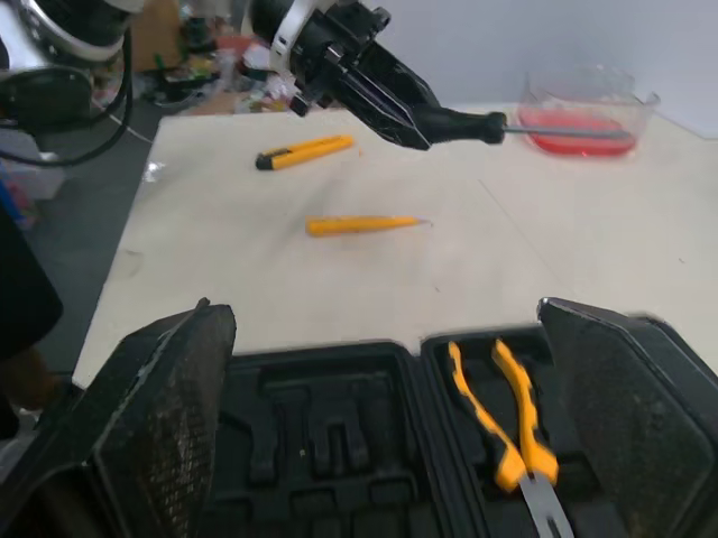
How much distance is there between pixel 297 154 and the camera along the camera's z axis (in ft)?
1.768

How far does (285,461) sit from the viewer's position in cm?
24.4

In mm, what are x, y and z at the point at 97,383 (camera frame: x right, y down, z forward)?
(-36, 15, 60)

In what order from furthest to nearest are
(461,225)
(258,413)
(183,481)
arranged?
(461,225) > (258,413) > (183,481)

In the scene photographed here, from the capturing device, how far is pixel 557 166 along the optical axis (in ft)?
1.831

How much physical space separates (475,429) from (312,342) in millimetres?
130

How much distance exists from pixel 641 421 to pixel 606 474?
0.049 ft

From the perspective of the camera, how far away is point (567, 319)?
0.087m

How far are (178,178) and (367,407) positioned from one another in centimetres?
37.4

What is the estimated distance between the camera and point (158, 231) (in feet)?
1.405

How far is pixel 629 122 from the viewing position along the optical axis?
0.555 metres

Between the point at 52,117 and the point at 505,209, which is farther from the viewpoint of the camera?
the point at 505,209

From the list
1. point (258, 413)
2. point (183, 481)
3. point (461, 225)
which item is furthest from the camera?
point (461, 225)

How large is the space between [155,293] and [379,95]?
9.39 inches

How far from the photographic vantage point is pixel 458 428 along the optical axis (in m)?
0.246

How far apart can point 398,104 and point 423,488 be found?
0.219 meters

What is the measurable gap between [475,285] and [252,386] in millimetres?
204

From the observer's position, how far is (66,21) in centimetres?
28.5

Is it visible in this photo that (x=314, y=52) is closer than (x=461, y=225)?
Yes

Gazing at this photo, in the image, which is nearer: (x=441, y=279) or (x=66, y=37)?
(x=66, y=37)

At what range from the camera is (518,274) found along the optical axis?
0.391 m

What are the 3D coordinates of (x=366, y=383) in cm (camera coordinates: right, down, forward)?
(0.5, 7.2, 28.2)

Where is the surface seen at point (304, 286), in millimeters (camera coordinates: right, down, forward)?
(-46, 12, 370)
